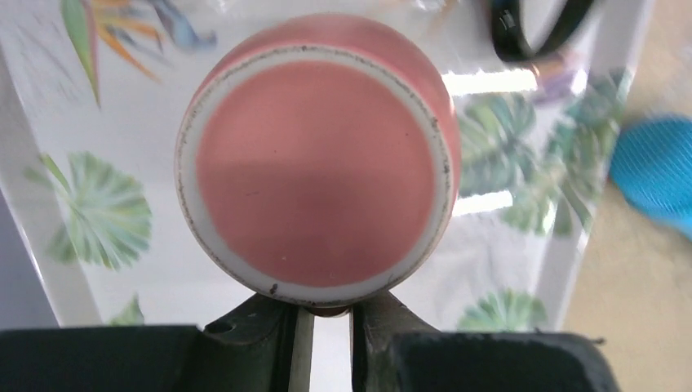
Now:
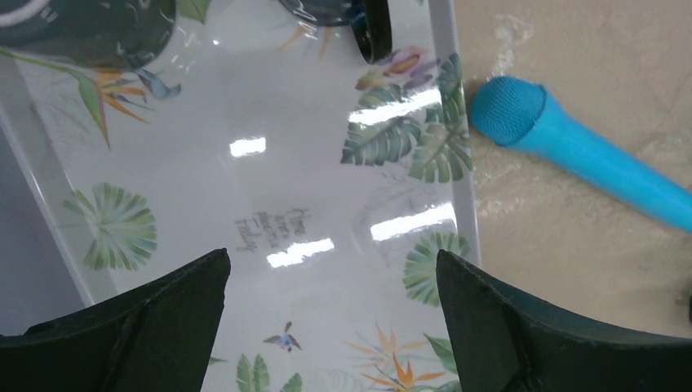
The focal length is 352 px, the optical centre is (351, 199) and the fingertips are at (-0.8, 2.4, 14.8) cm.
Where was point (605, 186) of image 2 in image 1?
out of view
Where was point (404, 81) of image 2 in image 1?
[535, 96]
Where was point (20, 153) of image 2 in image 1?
out of view
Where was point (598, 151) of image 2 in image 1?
out of view
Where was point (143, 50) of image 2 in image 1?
out of view
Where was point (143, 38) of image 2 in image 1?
out of view
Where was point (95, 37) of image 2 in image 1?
out of view
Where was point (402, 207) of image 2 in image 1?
[479, 270]
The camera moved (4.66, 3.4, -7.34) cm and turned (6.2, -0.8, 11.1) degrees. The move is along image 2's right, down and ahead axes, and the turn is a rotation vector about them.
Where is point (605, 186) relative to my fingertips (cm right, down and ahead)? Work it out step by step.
Match in image 1: out of view, so can't triangulate
Estimated depth ≈ 27.1 cm
Right of the camera ≈ 19.8 cm
Down from the camera ≈ -1.0 cm
Offset = (right, down, depth) - fingertips = (19.8, -1.0, 27.1) - (-0.8, 2.4, 14.8) = (20.6, -3.4, 12.3) cm
If I closed now, would that point be between the fingertips? no
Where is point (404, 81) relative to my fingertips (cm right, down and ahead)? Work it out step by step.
Match in image 1: (535, 96)
Lens distortion: small
With the camera's turn undone = (535, 96) rotated by (-6.2, 0.8, -11.1) degrees = (516, 103)
Disparity in x = 516 - 404 = 112 px
Pixels from centre = 516 - 351 = 165 px
Depth = (focal length · move right - pixels from centre · move ahead) / disparity = (352 · 4.66 - 165 · (-7.34)) / 112 = (1640.32 - (-1211.1)) / 112 = 2851.42 / 112 = 25.5 cm
Right of the camera = (x - centre x) · depth / focal length = (404 - 351) · 25.5 / 352 = 3.8 cm
Down from the camera = (y - centre y) · depth / focal length = (81 - 199) · 25.5 / 352 = -8.5 cm
Offset = (right, down, depth) - fingertips = (3.8, -8.5, 25.5) - (-0.8, 2.4, 14.8) = (4.6, -10.9, 10.7) cm
If I closed now, would that point be between the fingertips? no
